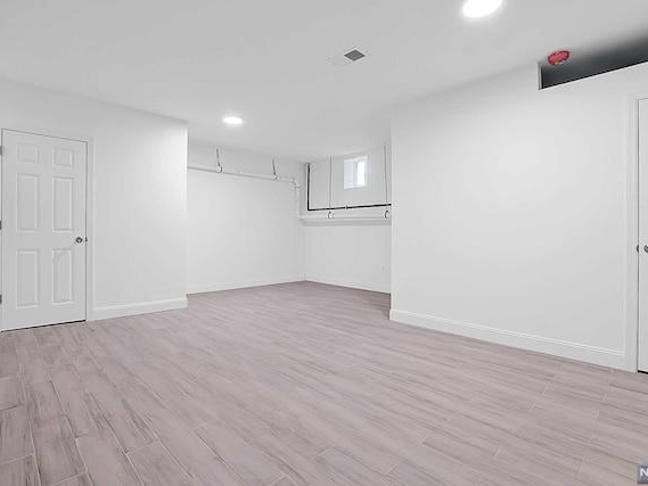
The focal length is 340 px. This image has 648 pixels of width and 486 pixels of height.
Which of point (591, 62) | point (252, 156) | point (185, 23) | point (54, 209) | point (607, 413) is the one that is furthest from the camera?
point (252, 156)

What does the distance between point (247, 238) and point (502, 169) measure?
4893 millimetres

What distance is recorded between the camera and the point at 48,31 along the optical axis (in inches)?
105

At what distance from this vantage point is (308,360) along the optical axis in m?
2.85

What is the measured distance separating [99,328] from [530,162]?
472 cm

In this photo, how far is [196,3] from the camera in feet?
7.68

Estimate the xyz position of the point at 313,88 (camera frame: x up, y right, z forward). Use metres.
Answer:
(1.69, -0.11, 3.71)

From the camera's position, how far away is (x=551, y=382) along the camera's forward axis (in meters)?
2.41

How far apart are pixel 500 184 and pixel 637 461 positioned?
2.35m

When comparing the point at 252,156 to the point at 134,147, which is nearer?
the point at 134,147

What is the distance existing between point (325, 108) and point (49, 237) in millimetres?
3545

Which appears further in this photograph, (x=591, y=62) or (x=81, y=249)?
(x=81, y=249)

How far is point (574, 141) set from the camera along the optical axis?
2868 millimetres

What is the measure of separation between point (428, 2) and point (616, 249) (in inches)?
93.5

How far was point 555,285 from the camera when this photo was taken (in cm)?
296

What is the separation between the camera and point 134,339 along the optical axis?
336 cm

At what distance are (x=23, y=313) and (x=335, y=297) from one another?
13.2 feet

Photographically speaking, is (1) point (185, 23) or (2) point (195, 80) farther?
(2) point (195, 80)

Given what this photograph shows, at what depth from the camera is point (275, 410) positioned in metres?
2.02

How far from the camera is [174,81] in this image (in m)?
3.53

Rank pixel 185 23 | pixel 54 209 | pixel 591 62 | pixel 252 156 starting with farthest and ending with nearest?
pixel 252 156
pixel 54 209
pixel 591 62
pixel 185 23

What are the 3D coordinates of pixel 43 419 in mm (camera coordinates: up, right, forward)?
(-986, -1564, 1903)

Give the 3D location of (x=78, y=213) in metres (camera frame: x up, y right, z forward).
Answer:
(0.35, -2.88, 3.99)
